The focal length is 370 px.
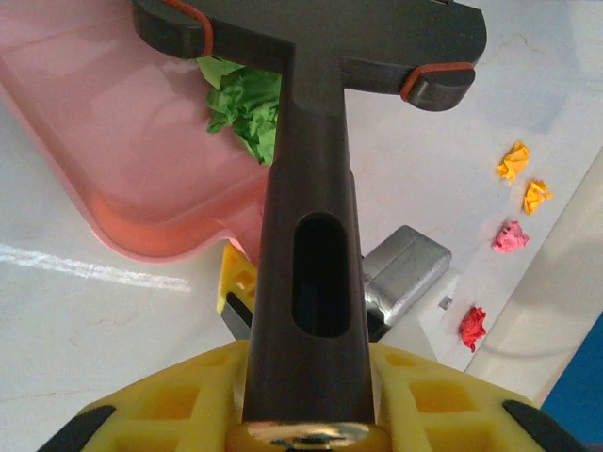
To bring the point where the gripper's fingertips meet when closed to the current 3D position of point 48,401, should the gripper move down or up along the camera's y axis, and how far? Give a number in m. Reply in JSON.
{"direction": "down", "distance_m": 0.067}

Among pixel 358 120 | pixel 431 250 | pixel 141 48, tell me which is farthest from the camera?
pixel 358 120

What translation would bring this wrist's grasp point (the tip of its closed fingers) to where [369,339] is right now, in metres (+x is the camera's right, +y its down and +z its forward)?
(0.021, 0.004, 0.031)

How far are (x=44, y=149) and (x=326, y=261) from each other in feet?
0.473

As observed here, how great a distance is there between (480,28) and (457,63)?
0.106 feet

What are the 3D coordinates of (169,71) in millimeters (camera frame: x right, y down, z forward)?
(-65, -76, 180)

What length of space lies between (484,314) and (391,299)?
538 millimetres

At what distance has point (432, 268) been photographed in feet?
0.448

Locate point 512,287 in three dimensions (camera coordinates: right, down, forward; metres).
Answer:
(0.393, 0.116, 0.689)

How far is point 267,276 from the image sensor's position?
0.086 m

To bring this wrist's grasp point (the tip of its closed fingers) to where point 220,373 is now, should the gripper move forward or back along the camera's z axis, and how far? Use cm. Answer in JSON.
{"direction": "back", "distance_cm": 1.7}

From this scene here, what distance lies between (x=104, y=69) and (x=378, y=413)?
0.571 ft

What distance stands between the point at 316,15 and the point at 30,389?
0.240 metres

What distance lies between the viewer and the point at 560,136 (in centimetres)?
53.0

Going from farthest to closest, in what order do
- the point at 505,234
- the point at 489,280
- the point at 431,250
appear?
the point at 489,280, the point at 505,234, the point at 431,250

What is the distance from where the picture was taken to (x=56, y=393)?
0.213 meters

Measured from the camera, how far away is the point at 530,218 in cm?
59.5

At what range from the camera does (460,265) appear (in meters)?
0.495

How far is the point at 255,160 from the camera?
8.98 inches

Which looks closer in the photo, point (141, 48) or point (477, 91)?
point (141, 48)

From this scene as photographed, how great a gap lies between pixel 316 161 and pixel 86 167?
12.9 centimetres

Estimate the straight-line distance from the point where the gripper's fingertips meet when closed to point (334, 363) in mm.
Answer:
22

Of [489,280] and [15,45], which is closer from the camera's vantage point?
[15,45]

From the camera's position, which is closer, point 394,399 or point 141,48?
point 394,399

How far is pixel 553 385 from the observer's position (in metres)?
0.679

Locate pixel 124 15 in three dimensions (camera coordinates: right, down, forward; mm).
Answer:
(-78, -92, 160)

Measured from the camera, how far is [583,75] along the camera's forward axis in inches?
19.56
